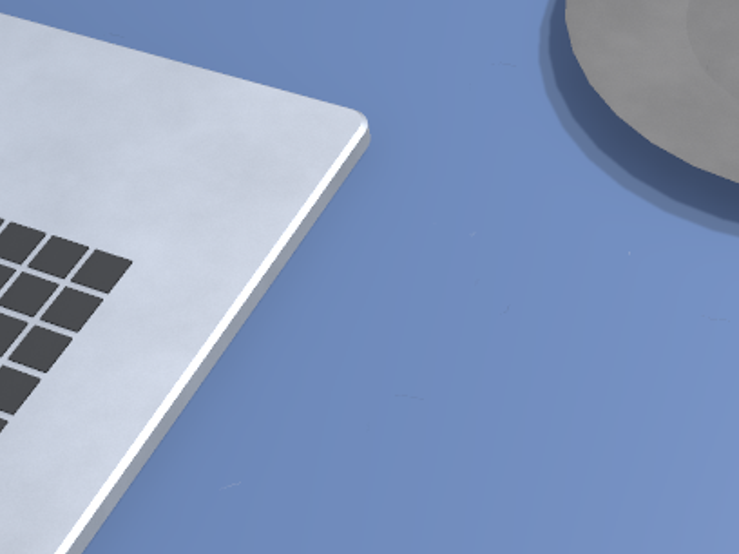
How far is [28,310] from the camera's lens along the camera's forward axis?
607mm

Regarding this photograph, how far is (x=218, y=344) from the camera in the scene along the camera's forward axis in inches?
23.28

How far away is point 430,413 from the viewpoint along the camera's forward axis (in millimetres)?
569

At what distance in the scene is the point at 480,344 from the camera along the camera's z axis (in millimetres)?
585

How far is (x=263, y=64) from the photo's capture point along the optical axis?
2.287ft

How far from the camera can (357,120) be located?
650mm

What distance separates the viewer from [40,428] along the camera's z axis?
572 mm

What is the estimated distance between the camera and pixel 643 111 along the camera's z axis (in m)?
0.629

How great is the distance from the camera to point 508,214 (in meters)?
0.624
